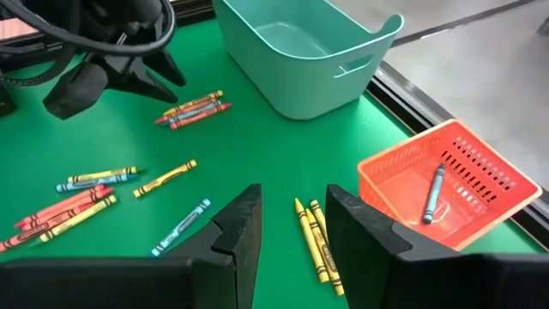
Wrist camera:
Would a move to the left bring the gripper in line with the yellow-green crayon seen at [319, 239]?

No.

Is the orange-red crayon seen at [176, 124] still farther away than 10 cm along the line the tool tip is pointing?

Yes.

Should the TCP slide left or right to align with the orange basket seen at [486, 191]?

Right, that's it.

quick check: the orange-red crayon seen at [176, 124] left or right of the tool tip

Looks like left.

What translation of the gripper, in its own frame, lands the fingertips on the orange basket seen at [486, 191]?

Measured from the fingertips in the end effector's frame, the orange basket seen at [486, 191] lies 23.6 cm right, 9.8 cm down and 18.6 cm forward.

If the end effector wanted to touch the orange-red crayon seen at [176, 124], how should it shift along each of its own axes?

In the gripper frame, the offset from the fingertips to the orange-red crayon seen at [176, 124] is 14.3 cm left, 4.4 cm down and 28.0 cm forward.

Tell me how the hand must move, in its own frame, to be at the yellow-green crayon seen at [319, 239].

Go 3.9 cm right, 13.2 cm down and 14.7 cm forward.

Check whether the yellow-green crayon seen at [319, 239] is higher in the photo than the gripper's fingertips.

No.

